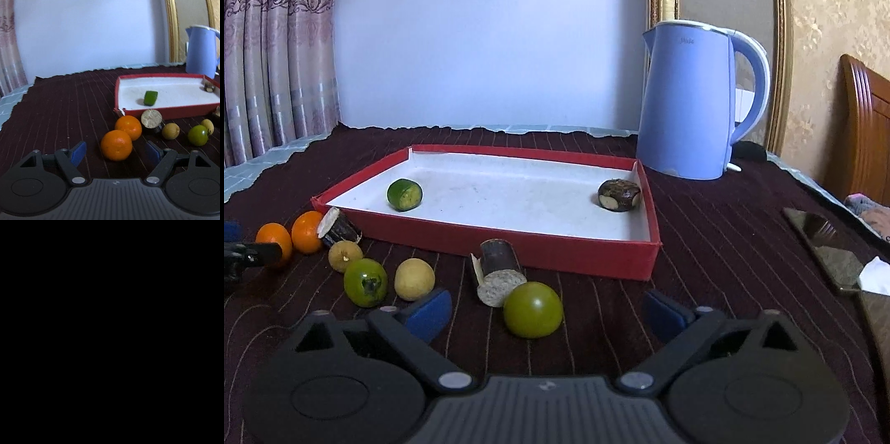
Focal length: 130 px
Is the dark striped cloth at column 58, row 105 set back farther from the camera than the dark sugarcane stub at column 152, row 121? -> Yes
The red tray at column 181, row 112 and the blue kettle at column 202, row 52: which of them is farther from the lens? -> The blue kettle
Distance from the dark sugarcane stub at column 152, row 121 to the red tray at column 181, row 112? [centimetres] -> 7.5 centimeters
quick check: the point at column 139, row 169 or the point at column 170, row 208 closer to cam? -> The point at column 170, row 208
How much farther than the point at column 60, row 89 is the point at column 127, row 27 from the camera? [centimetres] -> 30.1 centimeters
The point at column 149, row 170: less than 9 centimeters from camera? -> No
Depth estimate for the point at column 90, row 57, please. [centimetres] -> 89.6 centimeters
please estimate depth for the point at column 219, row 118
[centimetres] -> 18.2 centimeters
